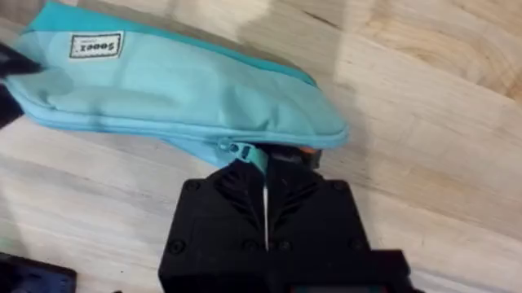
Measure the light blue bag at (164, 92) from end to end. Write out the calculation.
Actual size ≈ 21.0 cm
Endpoints: (31, 59), (345, 137)
Apparent size = sqrt((345 - 31)^2 + (137 - 59)^2) = 324 px
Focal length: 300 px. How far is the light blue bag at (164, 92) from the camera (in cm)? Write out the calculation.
Distance = focal length * actual size / apparent size = 300 * 21.0 / 324 = 19.4 cm
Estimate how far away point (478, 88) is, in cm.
26.4
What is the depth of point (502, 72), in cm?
25.8
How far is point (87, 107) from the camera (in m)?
0.162
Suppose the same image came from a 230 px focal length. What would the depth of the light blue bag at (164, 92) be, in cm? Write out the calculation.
Distance = focal length * actual size / apparent size = 230 * 21.0 / 324 = 14.9 cm
